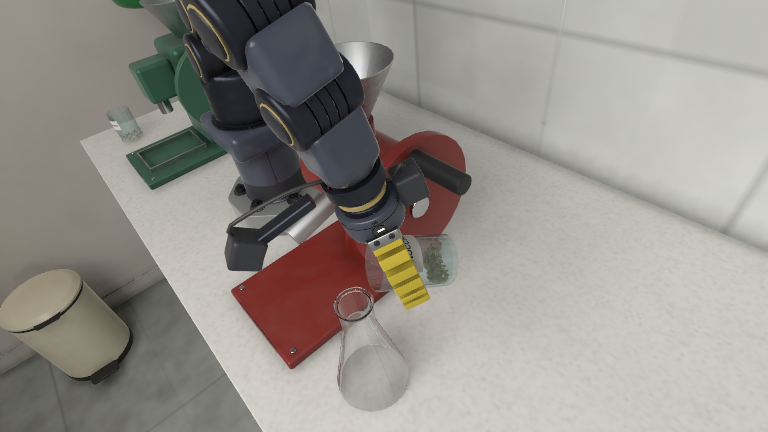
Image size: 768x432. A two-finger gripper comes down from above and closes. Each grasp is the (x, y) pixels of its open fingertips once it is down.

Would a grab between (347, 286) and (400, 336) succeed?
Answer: Yes

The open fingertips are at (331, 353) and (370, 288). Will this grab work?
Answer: Yes

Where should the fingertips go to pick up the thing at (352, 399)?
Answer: [[331, 341], [391, 323]]

